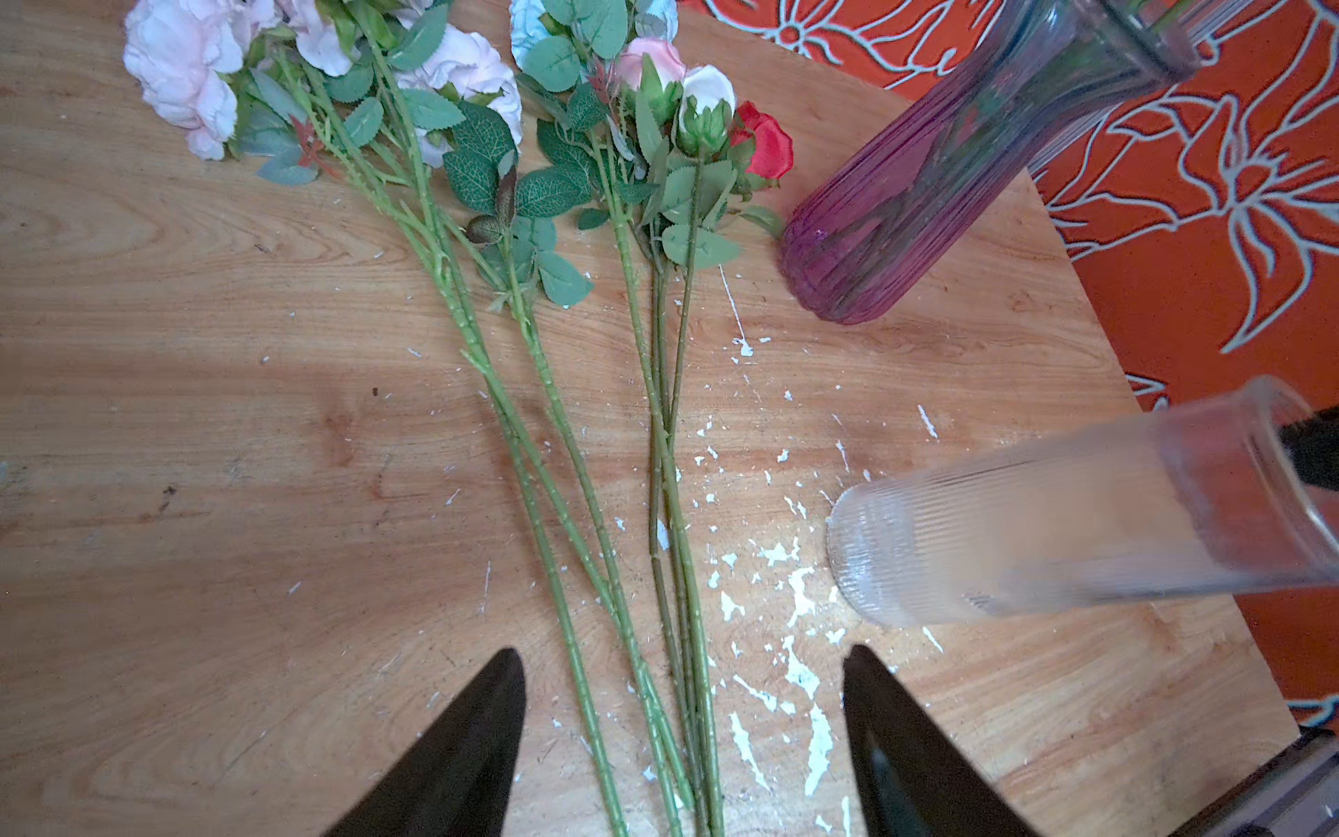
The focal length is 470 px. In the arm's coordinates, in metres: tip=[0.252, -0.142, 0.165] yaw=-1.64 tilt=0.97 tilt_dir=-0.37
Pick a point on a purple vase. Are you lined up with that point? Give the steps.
Purple vase: pixel (1067, 56)
Going straight down, the gripper lands at: (546, 655)
Offset right in the image ≈ 0.175 m
Offset up in the image ≈ 0.232 m
Image right, in the arm's axes = (cos(yaw), sin(yaw)) = (cos(-1.64), sin(-1.64)) = (-0.069, -0.998)
Image up, in the arm's axes = (-sin(yaw), cos(yaw)) = (0.998, -0.069)
Move = offset right * image right + offset up * image up = 0.175 * (-0.069, -0.998) + 0.232 * (0.998, -0.069) = (0.219, -0.191) m
Target = tip + move = (0.252, -0.142) + (0.219, -0.191) = (0.471, -0.333) m
Length of the move = sqrt(0.219^2 + (-0.191)^2) = 0.291 m
Lined up (within 0.02 m)? 0.291 >= 0.02, so no
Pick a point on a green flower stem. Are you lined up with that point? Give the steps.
Green flower stem: pixel (708, 803)
Going straight down, the gripper lands at: (546, 655)
Offset right in the image ≈ 0.082 m
Offset up in the image ≈ -0.061 m
Image right, in the arm's axes = (cos(yaw), sin(yaw)) = (cos(-1.64), sin(-1.64)) = (-0.069, -0.998)
Image up, in the arm's axes = (-sin(yaw), cos(yaw)) = (0.998, -0.069)
Move = offset right * image right + offset up * image up = 0.082 * (-0.069, -0.998) + (-0.061) * (0.998, -0.069) = (-0.067, -0.078) m
Target = tip + move = (0.252, -0.142) + (-0.067, -0.078) = (0.185, -0.220) m
Length of the move = sqrt((-0.067)^2 + (-0.078)^2) = 0.103 m
Lined up (within 0.02 m)? 0.103 >= 0.02, so no
